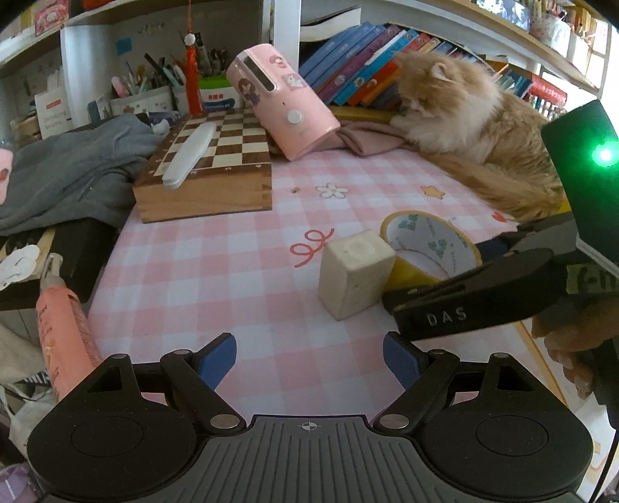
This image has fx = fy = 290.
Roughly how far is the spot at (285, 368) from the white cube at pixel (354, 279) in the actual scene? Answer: 2.8 inches
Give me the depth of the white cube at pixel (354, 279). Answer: 6.9 inches
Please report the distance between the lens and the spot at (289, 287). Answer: 8.8 inches
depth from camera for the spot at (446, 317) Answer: 5.1 inches
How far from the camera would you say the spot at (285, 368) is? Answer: 6.9 inches
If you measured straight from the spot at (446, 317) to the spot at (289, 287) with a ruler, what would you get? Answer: 4.9 inches
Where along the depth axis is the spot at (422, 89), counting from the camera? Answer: 14.2 inches
